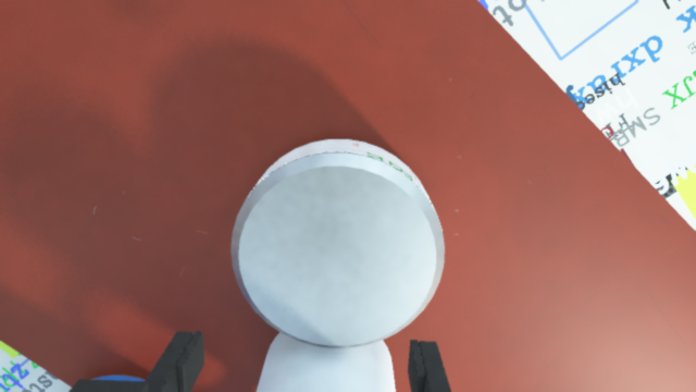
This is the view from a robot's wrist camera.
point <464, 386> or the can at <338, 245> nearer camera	The can at <338, 245>.
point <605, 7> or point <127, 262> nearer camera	Point <605, 7>.
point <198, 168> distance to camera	20.6cm.
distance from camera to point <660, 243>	21.4cm.
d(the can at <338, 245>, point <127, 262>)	11.1cm.
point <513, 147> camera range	20.1cm.
